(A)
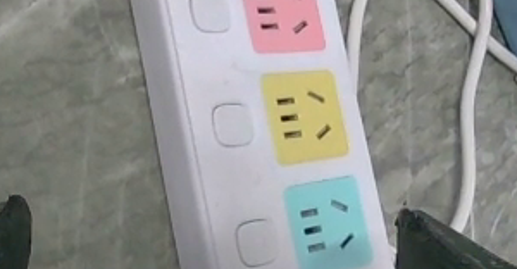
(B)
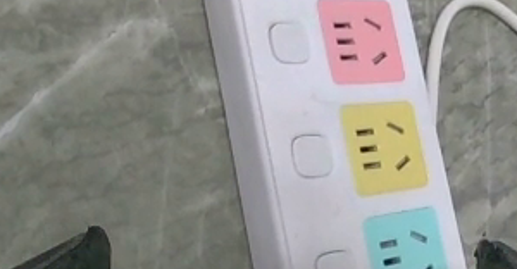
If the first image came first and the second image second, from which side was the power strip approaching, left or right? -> left
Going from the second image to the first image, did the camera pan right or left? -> right
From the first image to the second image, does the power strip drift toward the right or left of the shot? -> right
